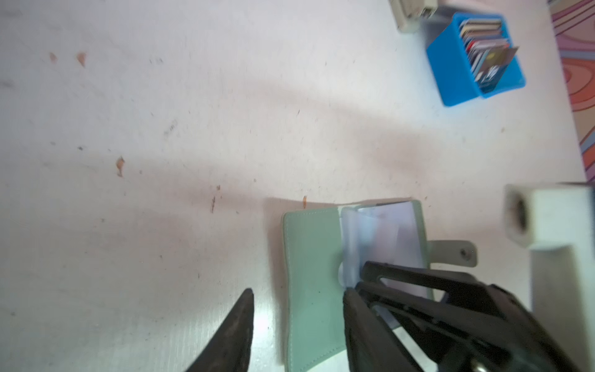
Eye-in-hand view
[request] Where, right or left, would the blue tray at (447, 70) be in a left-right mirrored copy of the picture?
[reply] left
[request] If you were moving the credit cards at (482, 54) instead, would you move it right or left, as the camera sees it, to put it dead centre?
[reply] left
